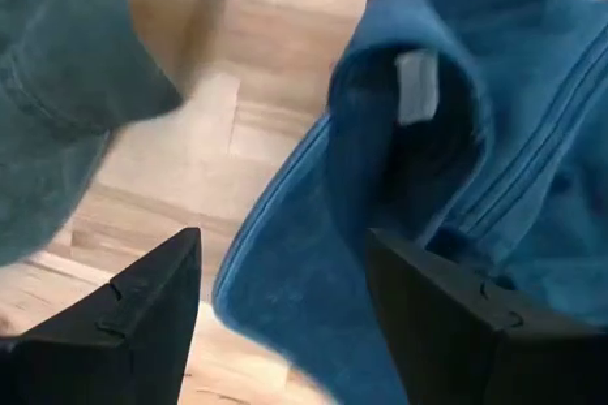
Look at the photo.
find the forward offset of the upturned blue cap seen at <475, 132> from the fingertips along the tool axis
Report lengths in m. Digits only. 0.054
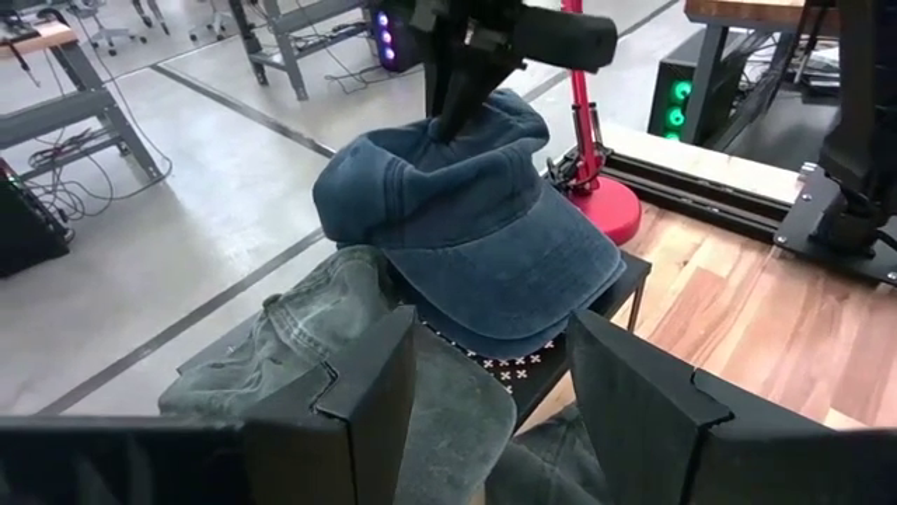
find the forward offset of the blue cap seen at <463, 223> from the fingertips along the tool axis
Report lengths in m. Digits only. 0.213
